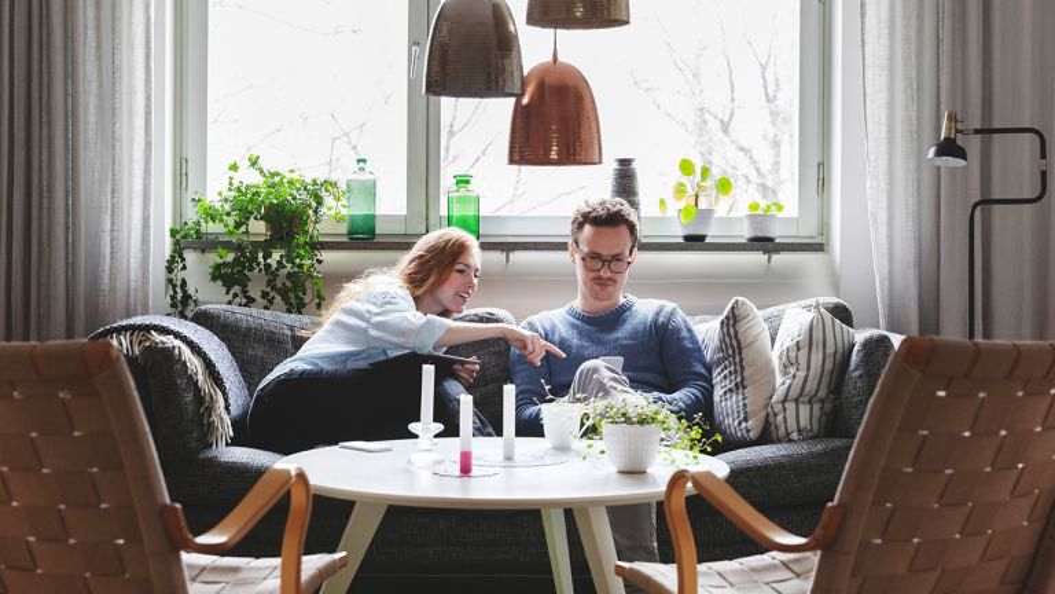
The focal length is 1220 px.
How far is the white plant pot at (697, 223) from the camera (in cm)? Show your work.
Edges: (698, 208), (698, 242)
Physical size ≈ 11.2 cm
Size in pixels = 242 - 208 = 34 px
Distance from the camera = focal length * physical size / size in pixels = 1220 * 11.2 / 34 = 401.9 cm
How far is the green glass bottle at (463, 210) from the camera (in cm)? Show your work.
Edges: (468, 173), (468, 232)
Physical size ≈ 19.3 cm
Size in pixels = 232 - 173 = 59 px
Distance from the camera = focal length * physical size / size in pixels = 1220 * 19.3 / 59 = 399.1 cm
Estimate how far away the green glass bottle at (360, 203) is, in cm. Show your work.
Edges: (360, 157), (360, 240)
Physical size ≈ 27.3 cm
Size in pixels = 240 - 157 = 83 px
Distance from the camera = focal length * physical size / size in pixels = 1220 * 27.3 / 83 = 401.3 cm
